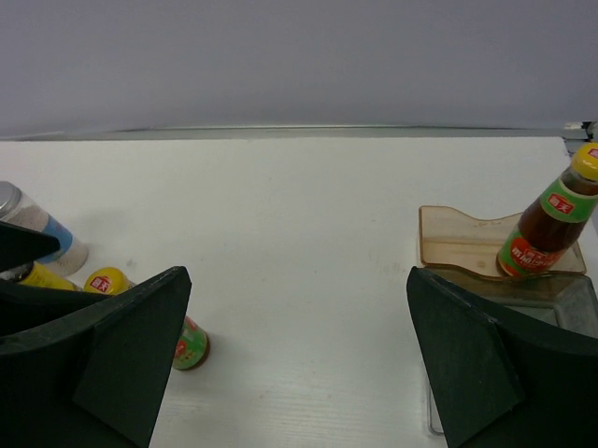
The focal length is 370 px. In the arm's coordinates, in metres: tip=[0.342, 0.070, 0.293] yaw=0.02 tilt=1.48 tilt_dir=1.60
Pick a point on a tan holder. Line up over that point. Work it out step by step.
Tan holder: at (458, 245)
Spot straight below the gripper: (338, 402)
Gap right in the image ≈ 0.164 m
Gap up in the image ≈ 0.178 m
Image right, in the arm's axes = (cos(yaw), sin(yaw)) = (cos(0.02), sin(0.02)) = (1.000, 0.020)
Image up, in the arm's axes = (-sin(yaw), cos(yaw)) = (-0.020, 1.000)
Move = gap right · image right + gap up · image up = 0.164 · (1.000, 0.020) + 0.178 · (-0.020, 1.000) = (0.160, 0.181) m
New position = tip + move = (0.342, 0.070) + (0.160, 0.181) = (0.502, 0.251) m
Distance to move = √(0.160² + 0.181²) = 0.242 m
Lined up before the move (within 0.02 m)? 0.242 ≥ 0.02, so no
